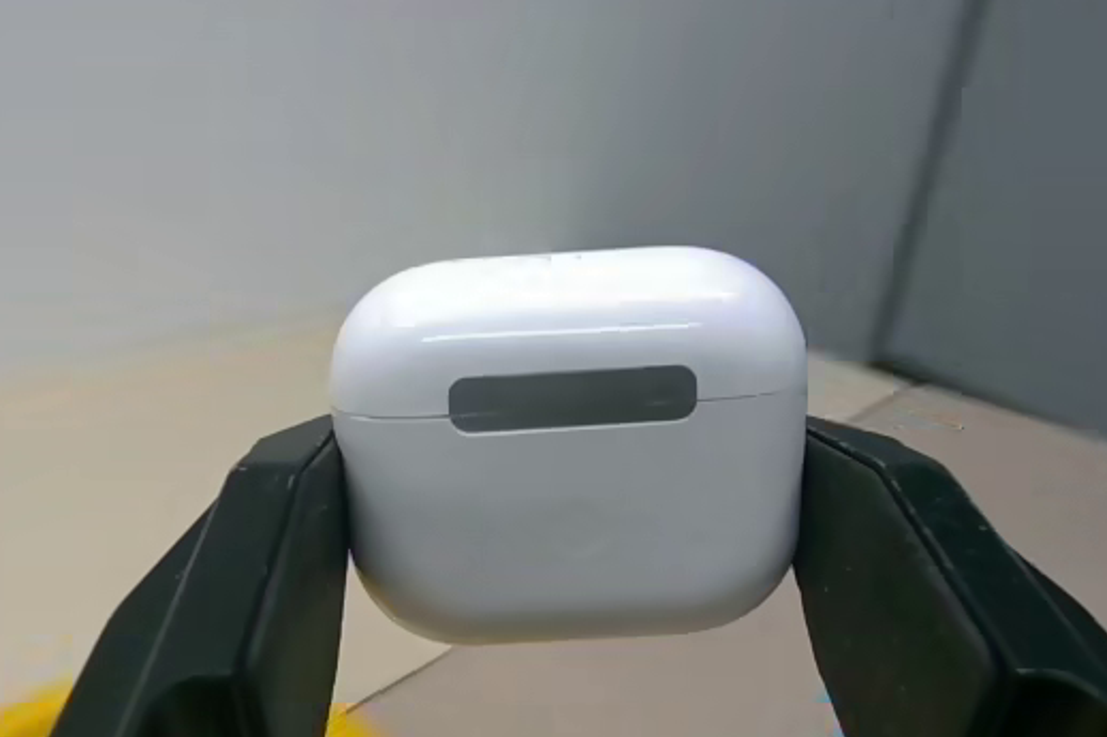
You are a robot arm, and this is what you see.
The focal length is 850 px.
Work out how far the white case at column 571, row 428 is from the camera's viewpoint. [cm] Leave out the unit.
8.4
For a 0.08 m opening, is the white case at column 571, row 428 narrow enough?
yes
